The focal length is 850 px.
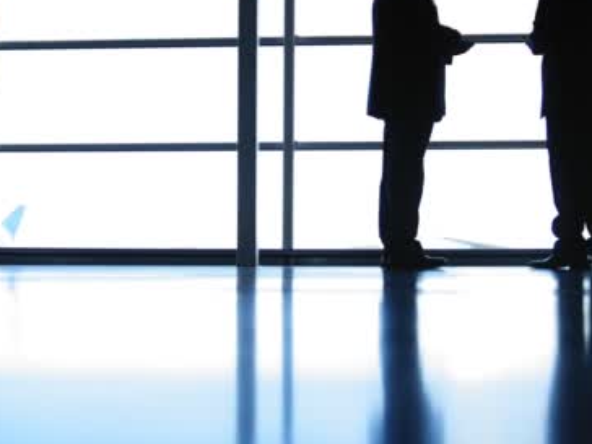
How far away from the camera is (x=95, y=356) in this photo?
0.83 m

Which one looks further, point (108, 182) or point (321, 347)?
point (108, 182)

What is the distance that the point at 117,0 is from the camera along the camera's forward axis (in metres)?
7.19

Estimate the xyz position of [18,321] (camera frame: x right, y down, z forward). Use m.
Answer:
(-0.41, 0.15, 1.28)

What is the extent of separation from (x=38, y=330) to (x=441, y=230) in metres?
6.11

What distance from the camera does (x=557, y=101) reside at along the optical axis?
328cm

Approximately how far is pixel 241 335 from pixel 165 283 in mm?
1619

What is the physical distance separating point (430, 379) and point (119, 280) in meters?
2.29

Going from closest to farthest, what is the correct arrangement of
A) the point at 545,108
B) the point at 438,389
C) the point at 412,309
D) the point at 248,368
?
the point at 438,389
the point at 248,368
the point at 412,309
the point at 545,108

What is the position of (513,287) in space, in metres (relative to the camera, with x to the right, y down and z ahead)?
(0.58, 0.17, 2.26)

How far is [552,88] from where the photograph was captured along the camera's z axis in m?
3.28

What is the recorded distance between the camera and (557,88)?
3.28 meters

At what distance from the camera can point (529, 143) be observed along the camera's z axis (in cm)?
639

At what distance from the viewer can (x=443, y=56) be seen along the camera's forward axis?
11.0ft

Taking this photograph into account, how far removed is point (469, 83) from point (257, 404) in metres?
6.65

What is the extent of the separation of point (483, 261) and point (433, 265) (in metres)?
2.69

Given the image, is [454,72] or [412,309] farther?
[454,72]

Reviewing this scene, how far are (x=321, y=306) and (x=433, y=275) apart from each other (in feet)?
4.79

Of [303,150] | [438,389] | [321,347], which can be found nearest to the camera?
[438,389]

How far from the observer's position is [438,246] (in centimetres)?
686

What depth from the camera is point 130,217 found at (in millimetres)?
7126

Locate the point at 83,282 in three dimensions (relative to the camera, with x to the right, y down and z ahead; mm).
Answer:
(-676, 192, 2744)

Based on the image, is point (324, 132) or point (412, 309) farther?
point (324, 132)
